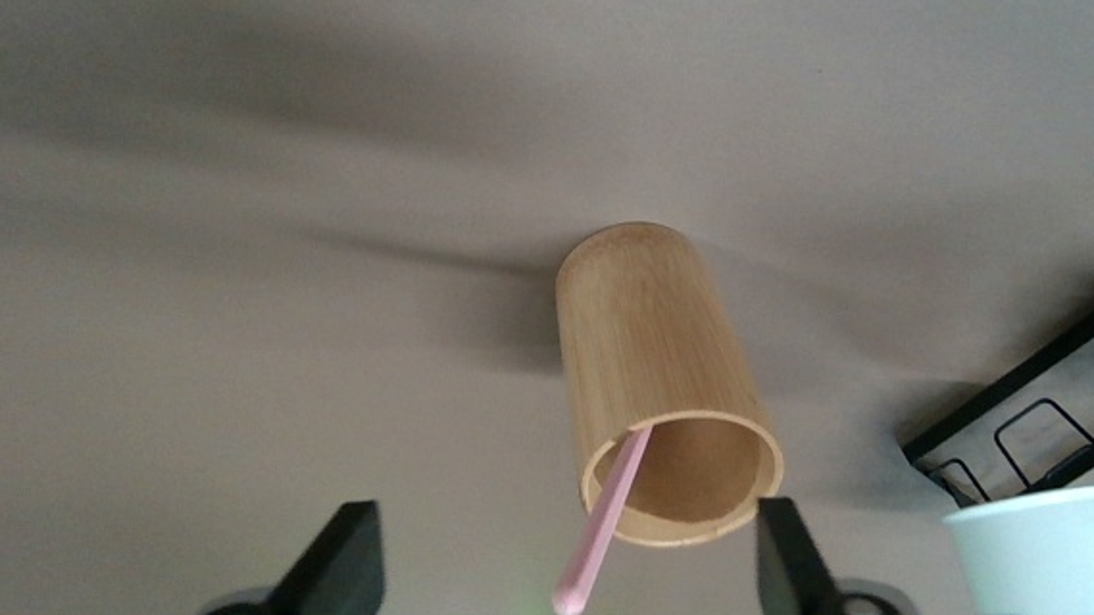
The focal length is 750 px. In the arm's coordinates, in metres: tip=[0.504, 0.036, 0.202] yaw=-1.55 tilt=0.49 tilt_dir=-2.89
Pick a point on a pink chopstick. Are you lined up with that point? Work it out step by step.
Pink chopstick: pixel (570, 598)
Spot straight below the gripper: (534, 129)
Gap right in the image ≈ -0.003 m
Gap up in the image ≈ -0.032 m
Image right, in the arm's axes = (cos(yaw), sin(yaw)) = (cos(-1.55), sin(-1.55)) = (0.021, -1.000)
Image up, in the arm's axes = (-sin(yaw), cos(yaw)) = (1.000, 0.021)
Move = gap right * image right + gap up * image up = -0.003 * (0.021, -1.000) + (-0.032) * (1.000, 0.021) = (-0.032, 0.002) m
Target = tip + move = (0.504, 0.036) + (-0.032, 0.002) = (0.472, 0.038) m
Distance to move = sqrt((-0.032)^2 + 0.002^2) = 0.032 m
Lined up (within 0.02 m)? 0.032 >= 0.02, so no
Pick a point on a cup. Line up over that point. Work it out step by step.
Cup: pixel (650, 348)
Spot straight below the gripper: (534, 129)
Gap right in the image ≈ 0.037 m
Gap up in the image ≈ -0.055 m
Image right, in the arm's axes = (cos(yaw), sin(yaw)) = (cos(-1.55), sin(-1.55)) = (0.021, -1.000)
Image up, in the arm's axes = (-sin(yaw), cos(yaw)) = (1.000, 0.021)
Move = gap right * image right + gap up * image up = 0.037 * (0.021, -1.000) + (-0.055) * (1.000, 0.021) = (-0.054, -0.038) m
Target = tip + move = (0.504, 0.036) + (-0.054, -0.038) = (0.450, -0.002) m
Distance to move = sqrt((-0.054)^2 + (-0.038)^2) = 0.066 m
Already lined up (within 0.02 m)? 0.066 >= 0.02, so no
